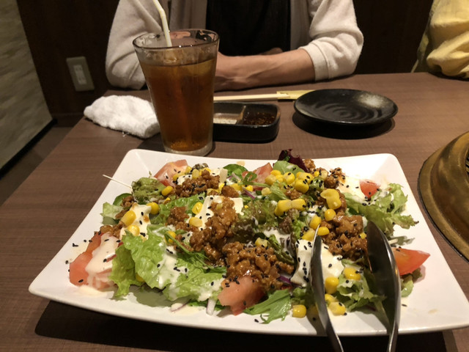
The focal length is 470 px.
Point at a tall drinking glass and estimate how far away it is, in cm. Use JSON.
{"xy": [182, 86], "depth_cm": 53.1}
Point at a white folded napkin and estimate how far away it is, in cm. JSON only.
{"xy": [124, 115], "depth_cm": 65.8}
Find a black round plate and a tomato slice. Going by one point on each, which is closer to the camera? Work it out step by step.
Black round plate: pixel (346, 107), depth ≈ 64.3 cm
Tomato slice: pixel (241, 294), depth ≈ 37.4 cm
Compare the depths: 37.4 < 64.3
Closer: tomato slice
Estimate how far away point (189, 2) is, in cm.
79.0
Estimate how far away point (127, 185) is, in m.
0.495
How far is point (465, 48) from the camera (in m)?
0.713
